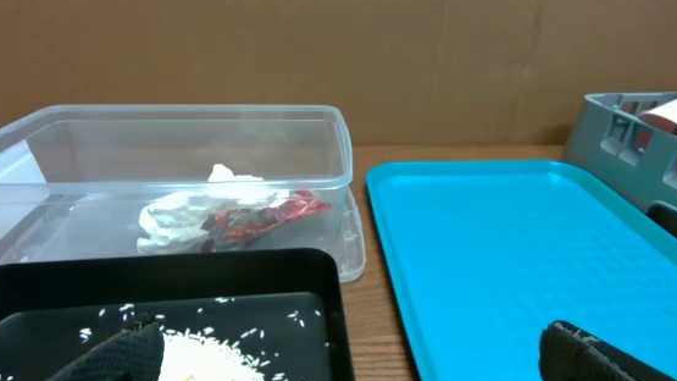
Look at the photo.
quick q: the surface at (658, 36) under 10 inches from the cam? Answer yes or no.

no

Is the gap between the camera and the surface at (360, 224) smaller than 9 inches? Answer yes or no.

no

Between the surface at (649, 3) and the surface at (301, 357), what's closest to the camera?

the surface at (301, 357)

